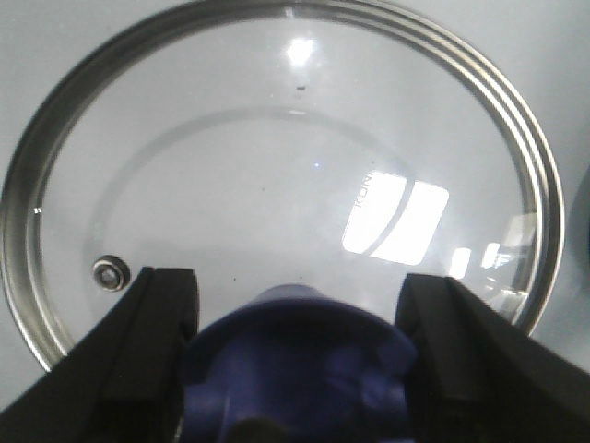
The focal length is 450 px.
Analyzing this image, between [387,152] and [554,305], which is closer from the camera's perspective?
[387,152]

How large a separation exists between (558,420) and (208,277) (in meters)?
0.160

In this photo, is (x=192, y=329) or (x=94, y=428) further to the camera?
(x=192, y=329)

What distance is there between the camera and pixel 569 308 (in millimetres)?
237

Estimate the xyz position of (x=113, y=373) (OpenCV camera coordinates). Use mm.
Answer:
(-31, 29, 78)

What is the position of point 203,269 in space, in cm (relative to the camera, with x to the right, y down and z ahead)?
(-4.2, 3.0, 20.7)

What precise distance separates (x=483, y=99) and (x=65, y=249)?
0.619 ft

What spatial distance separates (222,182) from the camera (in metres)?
0.194

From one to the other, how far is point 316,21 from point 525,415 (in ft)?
0.476

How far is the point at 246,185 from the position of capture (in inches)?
7.71

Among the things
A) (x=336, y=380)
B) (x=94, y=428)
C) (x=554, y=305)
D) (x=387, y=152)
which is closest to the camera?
(x=94, y=428)

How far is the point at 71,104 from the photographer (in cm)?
17.6

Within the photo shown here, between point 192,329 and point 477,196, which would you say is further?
point 477,196

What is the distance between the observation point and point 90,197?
0.191m

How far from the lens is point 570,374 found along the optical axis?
7.5cm

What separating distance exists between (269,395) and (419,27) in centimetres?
14.7

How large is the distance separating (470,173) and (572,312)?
10.2 cm

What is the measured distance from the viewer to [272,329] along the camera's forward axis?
9.2cm

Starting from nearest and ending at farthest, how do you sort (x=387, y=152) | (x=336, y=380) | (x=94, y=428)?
1. (x=94, y=428)
2. (x=336, y=380)
3. (x=387, y=152)

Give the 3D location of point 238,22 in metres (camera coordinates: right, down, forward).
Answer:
(-0.021, -0.067, 0.170)

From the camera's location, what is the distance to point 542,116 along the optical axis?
198 millimetres

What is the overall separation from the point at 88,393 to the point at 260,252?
13.6 cm

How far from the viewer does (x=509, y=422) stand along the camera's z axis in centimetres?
7.8
